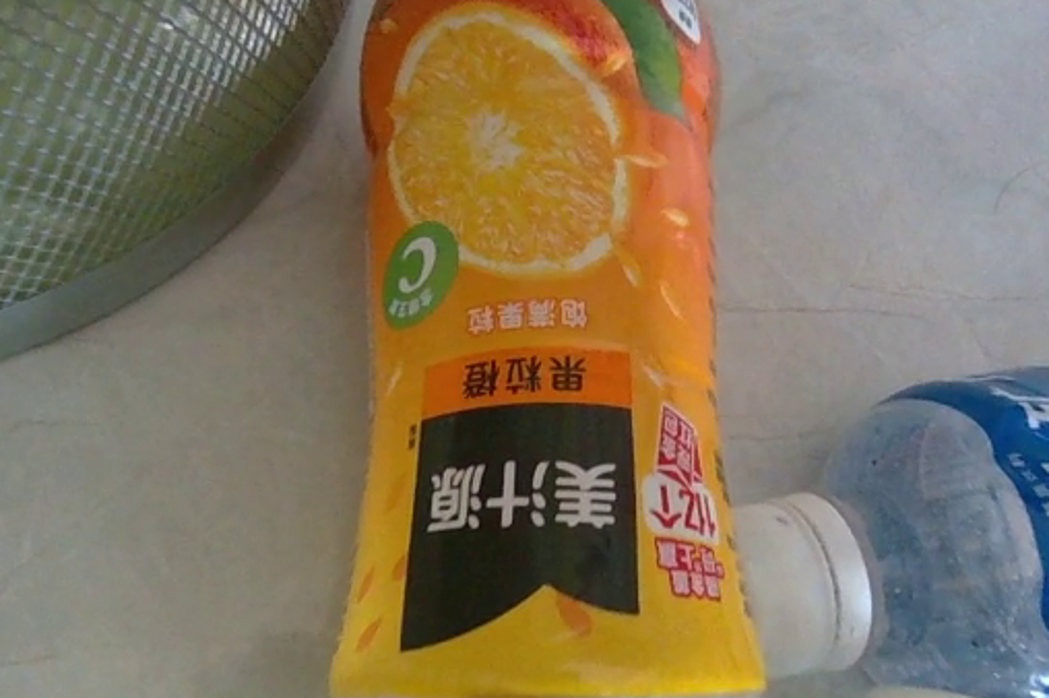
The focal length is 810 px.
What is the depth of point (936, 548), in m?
0.129
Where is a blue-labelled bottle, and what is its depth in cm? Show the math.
Pixel: (981, 542)
Opposite edges: (955, 381), (955, 690)
Apparent span = 690 − 381 = 309 px
Real span ≈ 5.2 cm
Distance = focal length × real span / apparent span = 810 × 5.2 / 309 = 13.6 cm
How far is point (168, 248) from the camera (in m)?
0.147
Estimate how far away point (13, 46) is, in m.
0.089
